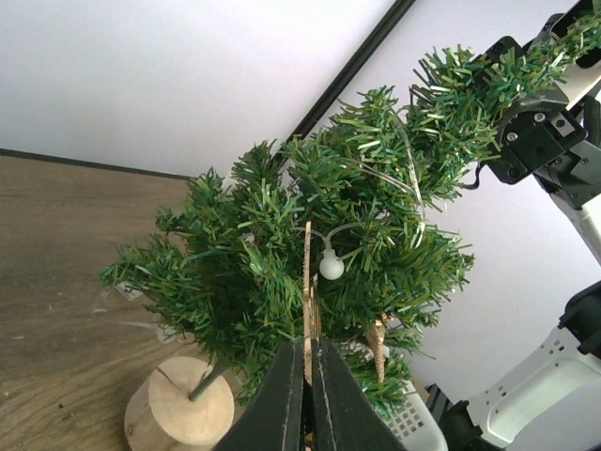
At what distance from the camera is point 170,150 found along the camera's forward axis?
0.801 meters

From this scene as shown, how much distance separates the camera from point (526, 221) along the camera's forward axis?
2.650ft

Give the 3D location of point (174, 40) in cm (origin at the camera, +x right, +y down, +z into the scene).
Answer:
(-22.1, -31.9, 61.9)

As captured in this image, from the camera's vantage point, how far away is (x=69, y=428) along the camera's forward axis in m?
0.338

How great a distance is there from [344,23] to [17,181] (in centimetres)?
73.9

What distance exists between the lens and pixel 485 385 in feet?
2.788

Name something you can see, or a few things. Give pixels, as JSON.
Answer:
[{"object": "tree", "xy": [310, 254]}, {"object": "ornament", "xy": [308, 282]}]

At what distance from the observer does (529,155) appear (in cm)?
29.0

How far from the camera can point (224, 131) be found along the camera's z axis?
871mm

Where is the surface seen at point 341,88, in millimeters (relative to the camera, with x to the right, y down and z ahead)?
(102, -386, 1012)

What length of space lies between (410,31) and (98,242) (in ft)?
2.863

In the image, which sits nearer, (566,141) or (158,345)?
(566,141)

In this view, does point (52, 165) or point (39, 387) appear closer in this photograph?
point (39, 387)

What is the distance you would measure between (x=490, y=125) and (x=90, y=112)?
0.624m

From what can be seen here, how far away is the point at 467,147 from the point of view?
245mm

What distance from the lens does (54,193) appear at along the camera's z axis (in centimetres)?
54.6

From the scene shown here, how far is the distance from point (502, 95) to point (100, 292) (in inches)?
19.14

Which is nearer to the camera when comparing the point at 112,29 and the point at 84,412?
the point at 84,412
